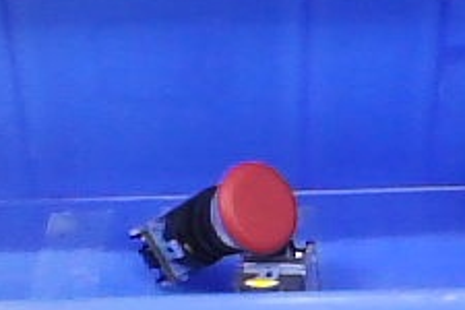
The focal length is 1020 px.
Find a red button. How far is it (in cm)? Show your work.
Pixel: (253, 197)
Edge pixels: (257, 162), (257, 253)
Size in pixels = 253 - 162 = 91 px
True size ~ 3.7 cm
Distance = focal length * true size / size in pixels = 1020 * 3.7 / 91 = 41.5 cm
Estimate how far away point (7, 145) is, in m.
0.499
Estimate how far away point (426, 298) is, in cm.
18.3
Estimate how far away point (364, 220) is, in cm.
49.9
